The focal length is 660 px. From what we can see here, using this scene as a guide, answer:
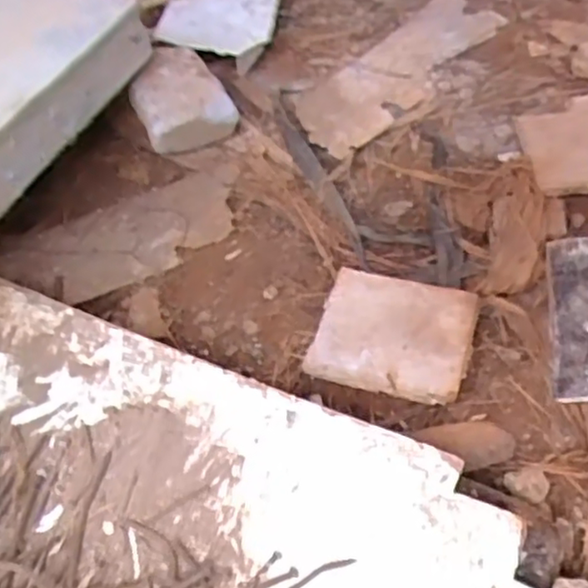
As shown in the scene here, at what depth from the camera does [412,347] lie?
46.3cm

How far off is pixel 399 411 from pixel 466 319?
0.272 feet

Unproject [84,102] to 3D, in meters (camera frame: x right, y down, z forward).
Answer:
(-0.167, -0.153, 0.528)

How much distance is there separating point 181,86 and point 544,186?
0.316 meters

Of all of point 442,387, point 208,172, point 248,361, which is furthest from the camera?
point 208,172

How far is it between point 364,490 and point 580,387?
4.93 inches

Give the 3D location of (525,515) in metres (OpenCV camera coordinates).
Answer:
(0.128, 0.122, 0.369)

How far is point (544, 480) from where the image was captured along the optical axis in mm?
402

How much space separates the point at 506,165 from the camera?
0.557 meters

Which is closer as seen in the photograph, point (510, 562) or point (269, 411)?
point (510, 562)

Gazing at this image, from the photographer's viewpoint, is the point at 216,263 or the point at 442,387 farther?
the point at 216,263

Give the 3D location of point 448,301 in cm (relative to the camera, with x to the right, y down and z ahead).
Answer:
(11.1, 0.5, 47.9)

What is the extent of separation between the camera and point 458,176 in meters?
0.565

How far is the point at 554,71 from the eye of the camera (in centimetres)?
63.6

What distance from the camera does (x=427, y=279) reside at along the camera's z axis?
0.513m

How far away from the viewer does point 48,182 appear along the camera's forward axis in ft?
1.906

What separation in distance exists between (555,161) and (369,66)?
8.32 inches

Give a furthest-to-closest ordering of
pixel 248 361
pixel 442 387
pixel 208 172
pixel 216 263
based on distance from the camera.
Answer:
1. pixel 208 172
2. pixel 216 263
3. pixel 248 361
4. pixel 442 387

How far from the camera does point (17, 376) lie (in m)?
0.417

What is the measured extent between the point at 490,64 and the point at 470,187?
0.173 meters

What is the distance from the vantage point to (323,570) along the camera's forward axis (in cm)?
34.3

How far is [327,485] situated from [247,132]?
1.167 feet

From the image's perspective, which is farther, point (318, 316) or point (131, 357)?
point (318, 316)
